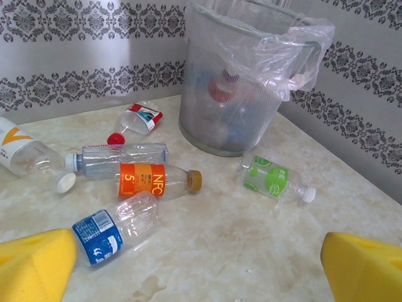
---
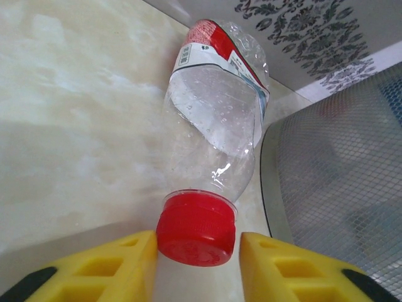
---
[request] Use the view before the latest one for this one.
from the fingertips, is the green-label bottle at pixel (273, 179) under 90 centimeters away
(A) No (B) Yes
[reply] B
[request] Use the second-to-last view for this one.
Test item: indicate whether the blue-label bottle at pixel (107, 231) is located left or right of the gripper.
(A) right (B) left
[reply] B
